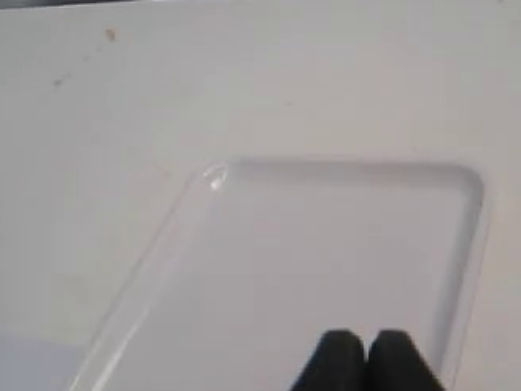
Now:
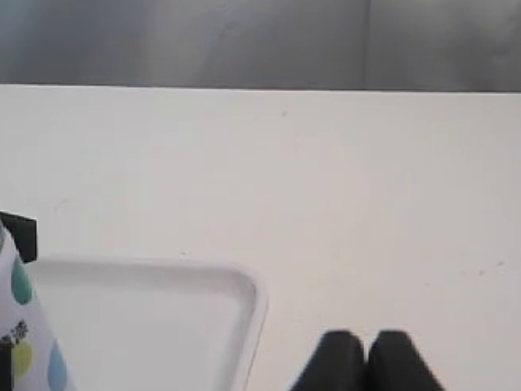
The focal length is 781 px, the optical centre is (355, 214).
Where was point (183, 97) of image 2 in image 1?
out of view
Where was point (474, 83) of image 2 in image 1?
out of view
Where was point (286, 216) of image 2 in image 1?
[509, 108]
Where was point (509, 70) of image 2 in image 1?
out of view
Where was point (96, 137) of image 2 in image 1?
[313, 39]
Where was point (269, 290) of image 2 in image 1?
[495, 184]
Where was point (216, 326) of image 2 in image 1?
[444, 221]
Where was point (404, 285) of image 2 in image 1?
out of view
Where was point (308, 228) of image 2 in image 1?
out of view
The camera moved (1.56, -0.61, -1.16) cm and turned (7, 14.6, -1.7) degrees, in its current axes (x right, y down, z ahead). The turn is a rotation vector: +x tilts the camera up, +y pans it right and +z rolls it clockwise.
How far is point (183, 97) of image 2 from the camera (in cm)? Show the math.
In image 1: out of view, so can't triangulate
Depth ~ 65.4 cm
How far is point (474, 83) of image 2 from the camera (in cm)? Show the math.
In image 1: out of view, so can't triangulate
Depth ~ 75.6 cm
